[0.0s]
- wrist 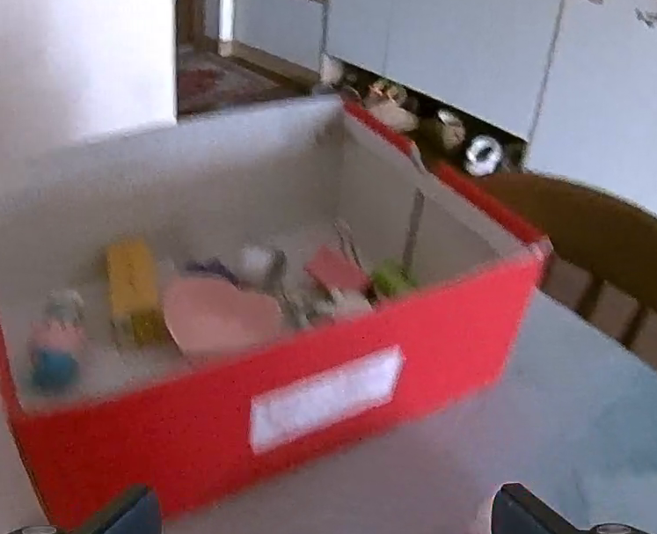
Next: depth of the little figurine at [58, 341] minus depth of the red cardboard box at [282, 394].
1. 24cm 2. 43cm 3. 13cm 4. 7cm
4.
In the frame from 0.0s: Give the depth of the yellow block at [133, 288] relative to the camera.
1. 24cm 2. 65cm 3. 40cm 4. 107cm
3.
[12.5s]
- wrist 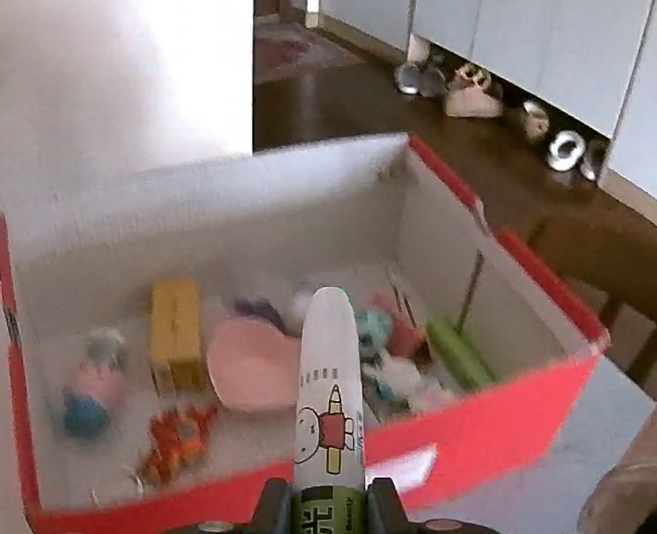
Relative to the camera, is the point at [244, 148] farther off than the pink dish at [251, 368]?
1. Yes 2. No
1.
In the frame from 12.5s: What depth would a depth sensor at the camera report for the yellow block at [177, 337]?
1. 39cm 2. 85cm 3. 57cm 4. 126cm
1.
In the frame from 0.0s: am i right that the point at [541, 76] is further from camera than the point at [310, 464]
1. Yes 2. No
1.
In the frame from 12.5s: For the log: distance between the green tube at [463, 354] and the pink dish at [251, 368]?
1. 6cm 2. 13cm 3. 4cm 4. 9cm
2.
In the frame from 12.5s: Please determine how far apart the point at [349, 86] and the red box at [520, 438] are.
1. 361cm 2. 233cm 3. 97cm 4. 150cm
2.
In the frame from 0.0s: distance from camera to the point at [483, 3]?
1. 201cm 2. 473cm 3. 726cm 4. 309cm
1.
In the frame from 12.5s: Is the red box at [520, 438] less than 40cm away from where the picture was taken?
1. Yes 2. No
1.
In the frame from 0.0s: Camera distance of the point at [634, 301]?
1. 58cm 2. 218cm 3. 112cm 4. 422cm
1.
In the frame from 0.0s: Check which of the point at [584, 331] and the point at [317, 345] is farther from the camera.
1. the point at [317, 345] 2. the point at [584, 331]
2.
